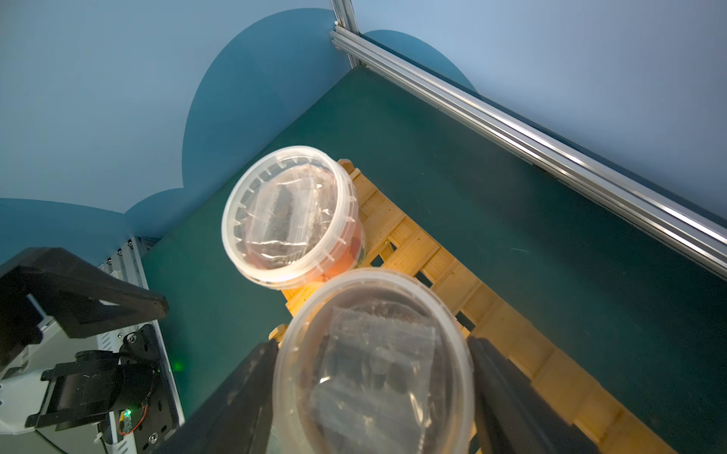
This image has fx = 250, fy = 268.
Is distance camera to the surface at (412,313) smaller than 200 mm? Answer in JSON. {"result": true}
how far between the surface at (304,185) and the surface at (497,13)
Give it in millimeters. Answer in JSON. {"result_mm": 395}
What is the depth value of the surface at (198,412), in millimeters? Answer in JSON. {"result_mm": 63}
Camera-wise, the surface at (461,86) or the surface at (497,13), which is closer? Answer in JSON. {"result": "surface at (497,13)"}
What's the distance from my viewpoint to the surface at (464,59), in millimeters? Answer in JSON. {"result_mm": 445}
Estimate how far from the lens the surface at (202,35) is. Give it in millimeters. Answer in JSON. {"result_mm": 485}
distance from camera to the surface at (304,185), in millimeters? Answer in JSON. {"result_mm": 129}
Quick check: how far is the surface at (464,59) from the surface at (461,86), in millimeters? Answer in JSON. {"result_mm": 49}
